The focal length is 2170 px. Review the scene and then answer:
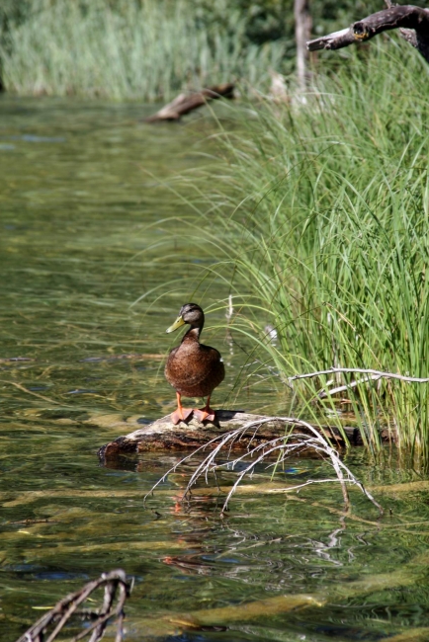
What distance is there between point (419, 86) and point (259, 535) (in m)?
6.49

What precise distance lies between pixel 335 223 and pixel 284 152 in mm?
2372

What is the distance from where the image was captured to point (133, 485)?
8.85 meters

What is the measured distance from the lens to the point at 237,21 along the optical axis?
4419cm

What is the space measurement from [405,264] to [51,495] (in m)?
1.80

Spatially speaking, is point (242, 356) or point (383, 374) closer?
point (383, 374)

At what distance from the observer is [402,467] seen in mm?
9239

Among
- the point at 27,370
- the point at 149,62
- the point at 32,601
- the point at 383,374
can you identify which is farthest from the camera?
the point at 149,62

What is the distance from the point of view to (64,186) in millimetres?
25833

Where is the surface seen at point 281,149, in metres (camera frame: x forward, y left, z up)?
(13.83, -0.43, 1.09)

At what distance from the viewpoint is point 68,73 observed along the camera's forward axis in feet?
148

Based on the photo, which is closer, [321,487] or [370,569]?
[370,569]

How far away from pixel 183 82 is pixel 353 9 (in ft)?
18.5

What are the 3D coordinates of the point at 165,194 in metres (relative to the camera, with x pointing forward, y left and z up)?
(25.00, 0.56, 1.47)

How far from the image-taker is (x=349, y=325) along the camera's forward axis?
962 cm

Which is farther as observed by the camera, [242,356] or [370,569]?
[242,356]

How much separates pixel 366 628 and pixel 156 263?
477 inches

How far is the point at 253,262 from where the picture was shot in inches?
491

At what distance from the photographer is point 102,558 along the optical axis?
731 cm

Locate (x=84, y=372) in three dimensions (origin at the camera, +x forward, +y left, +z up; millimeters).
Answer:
(12277, 737, -294)

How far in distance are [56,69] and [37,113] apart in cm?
553

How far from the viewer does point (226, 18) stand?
4347cm

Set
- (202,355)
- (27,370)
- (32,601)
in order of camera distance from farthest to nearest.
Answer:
(27,370) → (202,355) → (32,601)
